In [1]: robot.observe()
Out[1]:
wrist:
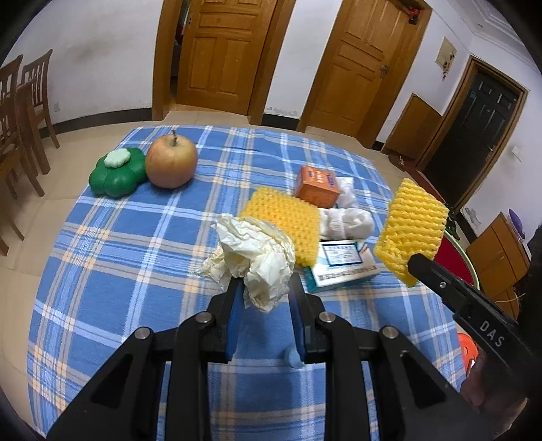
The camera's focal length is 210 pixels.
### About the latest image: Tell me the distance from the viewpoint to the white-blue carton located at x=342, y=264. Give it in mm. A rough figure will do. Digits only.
206

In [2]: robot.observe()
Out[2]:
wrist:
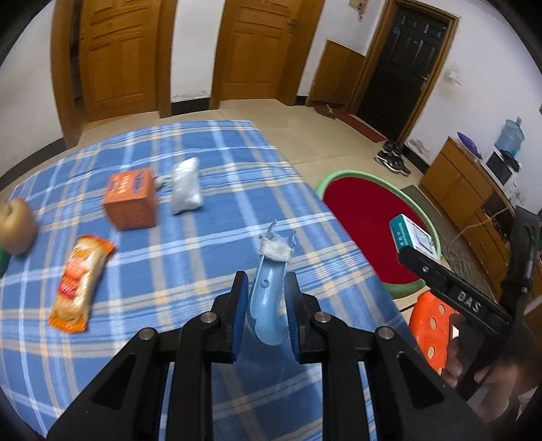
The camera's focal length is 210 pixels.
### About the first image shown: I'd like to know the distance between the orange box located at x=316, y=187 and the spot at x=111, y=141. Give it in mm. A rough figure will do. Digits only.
1662

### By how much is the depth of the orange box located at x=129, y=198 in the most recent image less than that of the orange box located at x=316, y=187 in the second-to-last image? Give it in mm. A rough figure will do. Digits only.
88

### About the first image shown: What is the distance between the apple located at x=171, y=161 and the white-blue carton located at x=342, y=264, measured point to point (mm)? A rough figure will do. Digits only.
217

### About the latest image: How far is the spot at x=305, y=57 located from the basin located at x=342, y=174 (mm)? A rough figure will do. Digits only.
2041

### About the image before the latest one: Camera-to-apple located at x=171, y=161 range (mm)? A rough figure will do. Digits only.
209

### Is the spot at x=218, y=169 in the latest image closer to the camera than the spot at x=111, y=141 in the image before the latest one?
yep

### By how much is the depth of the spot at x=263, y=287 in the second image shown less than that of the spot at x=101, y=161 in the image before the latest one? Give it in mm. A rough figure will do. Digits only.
92

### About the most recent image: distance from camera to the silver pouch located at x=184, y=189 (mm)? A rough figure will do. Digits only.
201

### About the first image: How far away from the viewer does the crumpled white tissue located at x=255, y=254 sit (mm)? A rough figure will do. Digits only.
100

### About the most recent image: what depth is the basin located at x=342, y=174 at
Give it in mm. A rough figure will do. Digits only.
352

